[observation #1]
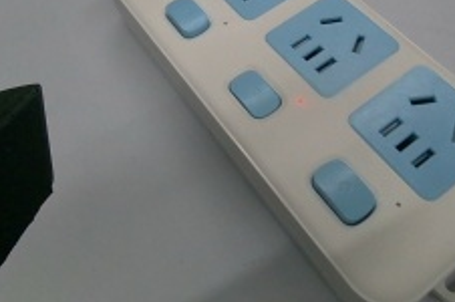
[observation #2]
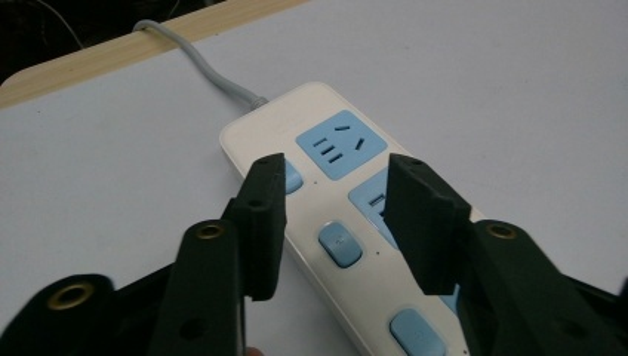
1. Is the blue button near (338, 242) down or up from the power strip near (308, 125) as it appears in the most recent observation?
Down.
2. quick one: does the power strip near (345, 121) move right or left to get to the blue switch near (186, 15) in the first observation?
Left.
